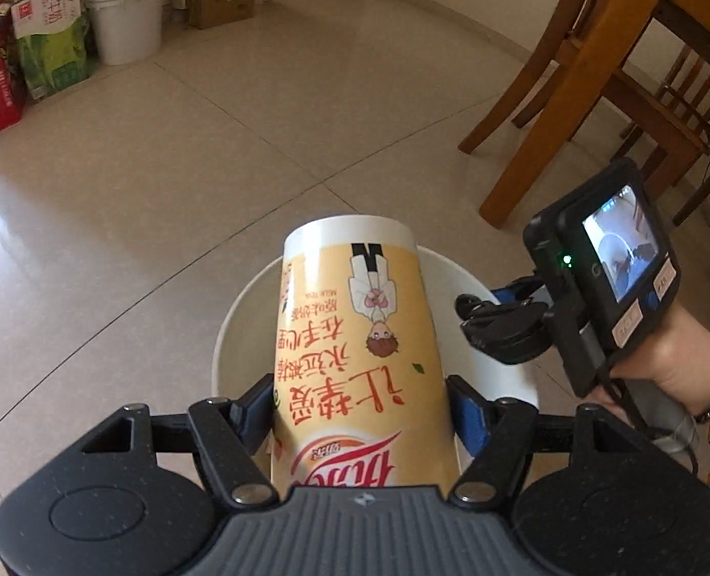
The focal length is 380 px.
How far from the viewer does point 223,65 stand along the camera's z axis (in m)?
0.895

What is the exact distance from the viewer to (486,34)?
1.490 metres

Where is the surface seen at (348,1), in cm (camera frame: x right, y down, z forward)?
(-4.3, -138.3, 144.0)

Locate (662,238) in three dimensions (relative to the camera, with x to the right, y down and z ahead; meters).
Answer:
(0.168, -0.028, 0.155)

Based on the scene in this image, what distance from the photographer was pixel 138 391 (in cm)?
43.3

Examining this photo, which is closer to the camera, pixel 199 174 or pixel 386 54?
pixel 199 174

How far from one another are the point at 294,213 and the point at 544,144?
1.473ft

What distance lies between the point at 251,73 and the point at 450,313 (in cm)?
90.9

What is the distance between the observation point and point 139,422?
0.264ft

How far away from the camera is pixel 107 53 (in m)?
0.799

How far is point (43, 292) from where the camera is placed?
1.511 ft

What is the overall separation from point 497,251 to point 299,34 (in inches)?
40.15

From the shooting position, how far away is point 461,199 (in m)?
0.758

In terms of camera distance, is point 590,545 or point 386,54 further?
point 386,54

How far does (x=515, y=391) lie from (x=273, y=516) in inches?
10.03

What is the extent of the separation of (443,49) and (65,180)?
138.6 centimetres

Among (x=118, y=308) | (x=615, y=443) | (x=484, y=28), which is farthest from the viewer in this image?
(x=484, y=28)

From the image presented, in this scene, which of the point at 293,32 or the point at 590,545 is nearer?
the point at 590,545

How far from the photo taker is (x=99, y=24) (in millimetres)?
703

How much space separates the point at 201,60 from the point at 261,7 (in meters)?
0.600

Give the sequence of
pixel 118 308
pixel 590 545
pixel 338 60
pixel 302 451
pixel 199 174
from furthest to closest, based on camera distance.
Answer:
pixel 338 60
pixel 199 174
pixel 118 308
pixel 302 451
pixel 590 545

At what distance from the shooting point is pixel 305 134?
30.41 inches

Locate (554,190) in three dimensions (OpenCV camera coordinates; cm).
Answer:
(53.2, -26.4, 88.7)
